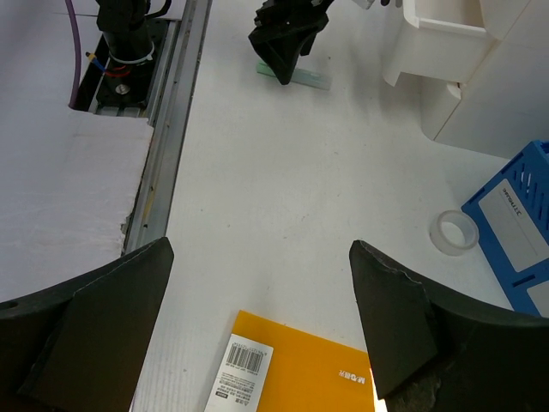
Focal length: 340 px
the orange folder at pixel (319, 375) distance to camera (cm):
31.1
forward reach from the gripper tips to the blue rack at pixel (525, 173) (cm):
15.1
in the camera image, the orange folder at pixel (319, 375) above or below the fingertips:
below
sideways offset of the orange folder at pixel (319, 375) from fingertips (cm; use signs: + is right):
4.8
